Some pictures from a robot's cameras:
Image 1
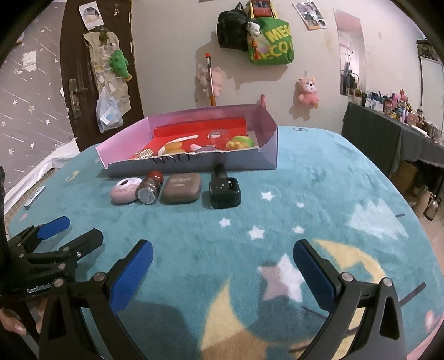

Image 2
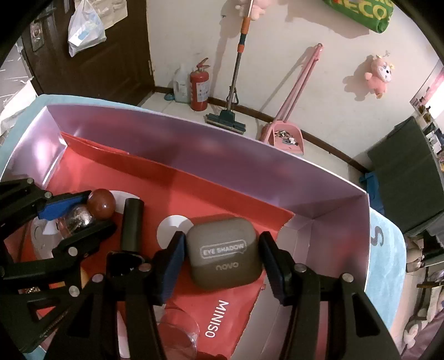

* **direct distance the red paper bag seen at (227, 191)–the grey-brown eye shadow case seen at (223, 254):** 4 centimeters
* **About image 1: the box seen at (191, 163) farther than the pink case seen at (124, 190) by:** 4 centimeters
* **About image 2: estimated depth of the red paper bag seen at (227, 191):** 12 centimeters
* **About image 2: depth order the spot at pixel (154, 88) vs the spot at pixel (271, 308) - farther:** the spot at pixel (154, 88)
